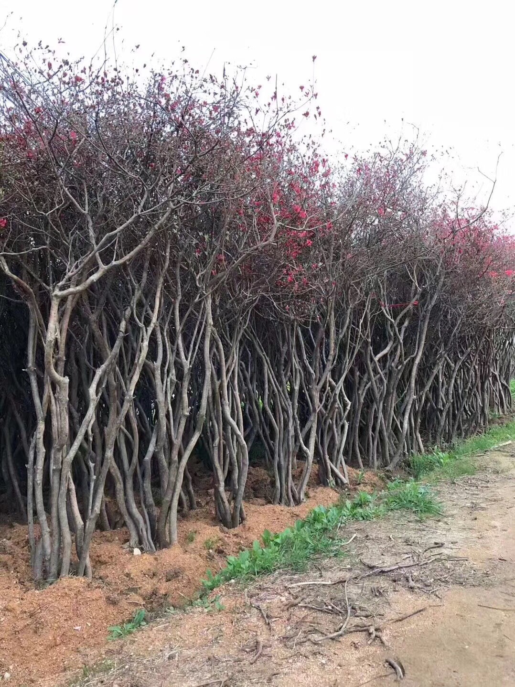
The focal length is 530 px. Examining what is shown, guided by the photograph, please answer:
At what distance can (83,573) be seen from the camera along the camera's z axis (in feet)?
12.1

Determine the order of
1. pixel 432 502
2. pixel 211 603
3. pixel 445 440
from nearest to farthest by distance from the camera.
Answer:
1. pixel 211 603
2. pixel 432 502
3. pixel 445 440

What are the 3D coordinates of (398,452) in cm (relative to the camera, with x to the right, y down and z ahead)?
(189, 146, 712)

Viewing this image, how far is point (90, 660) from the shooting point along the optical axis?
289 cm

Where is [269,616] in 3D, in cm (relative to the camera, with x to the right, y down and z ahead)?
(7, 156, 304)

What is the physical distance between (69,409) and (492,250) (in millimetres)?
6054

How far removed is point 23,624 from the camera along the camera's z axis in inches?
123

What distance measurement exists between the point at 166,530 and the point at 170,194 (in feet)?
8.66

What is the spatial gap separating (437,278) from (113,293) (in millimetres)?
4548

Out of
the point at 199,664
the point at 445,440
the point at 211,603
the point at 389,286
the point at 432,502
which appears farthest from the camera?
the point at 445,440

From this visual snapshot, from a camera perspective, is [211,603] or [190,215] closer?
[211,603]

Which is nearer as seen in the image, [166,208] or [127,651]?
[127,651]

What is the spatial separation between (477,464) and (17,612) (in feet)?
17.3

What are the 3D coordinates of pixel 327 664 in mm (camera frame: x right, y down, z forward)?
(339, 1544, 2557)

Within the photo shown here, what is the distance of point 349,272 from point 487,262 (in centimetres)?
270

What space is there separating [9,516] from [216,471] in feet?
7.05

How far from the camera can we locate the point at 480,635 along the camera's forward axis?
2.69 meters

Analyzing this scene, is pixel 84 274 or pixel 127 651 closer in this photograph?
pixel 127 651

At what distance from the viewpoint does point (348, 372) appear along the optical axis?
7.12m

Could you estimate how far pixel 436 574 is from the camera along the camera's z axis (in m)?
3.41

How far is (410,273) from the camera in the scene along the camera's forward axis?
6723 millimetres

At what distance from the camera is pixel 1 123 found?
12.0 feet

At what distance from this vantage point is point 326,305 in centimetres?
589
